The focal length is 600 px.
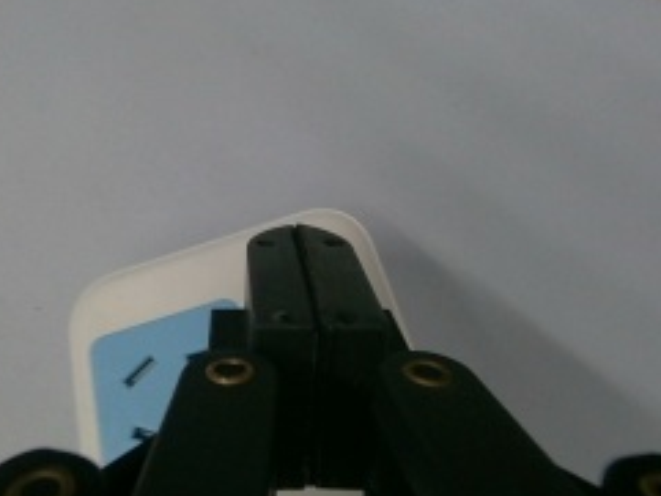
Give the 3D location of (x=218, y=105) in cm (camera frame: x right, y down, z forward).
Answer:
(-3.5, -4.4, 18.1)

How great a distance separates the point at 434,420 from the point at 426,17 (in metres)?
0.151

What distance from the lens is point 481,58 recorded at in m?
0.179

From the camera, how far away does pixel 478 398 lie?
2.80 inches

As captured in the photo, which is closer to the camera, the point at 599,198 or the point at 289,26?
the point at 599,198

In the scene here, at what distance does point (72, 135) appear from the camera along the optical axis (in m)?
0.183

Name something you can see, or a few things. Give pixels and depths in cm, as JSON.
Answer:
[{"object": "power strip", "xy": [133, 319], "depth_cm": 12.5}]

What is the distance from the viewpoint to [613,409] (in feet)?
0.457

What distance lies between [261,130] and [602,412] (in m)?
0.111

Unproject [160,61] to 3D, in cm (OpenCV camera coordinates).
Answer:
(-5.7, -6.2, 19.1)

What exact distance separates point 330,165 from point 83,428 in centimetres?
9.4

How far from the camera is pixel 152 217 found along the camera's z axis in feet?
0.550

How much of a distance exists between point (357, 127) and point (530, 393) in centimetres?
8.2

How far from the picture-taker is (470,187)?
163 millimetres

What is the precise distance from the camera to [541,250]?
15.5 centimetres

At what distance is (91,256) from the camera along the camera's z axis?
165 mm

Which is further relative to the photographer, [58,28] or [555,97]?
[58,28]
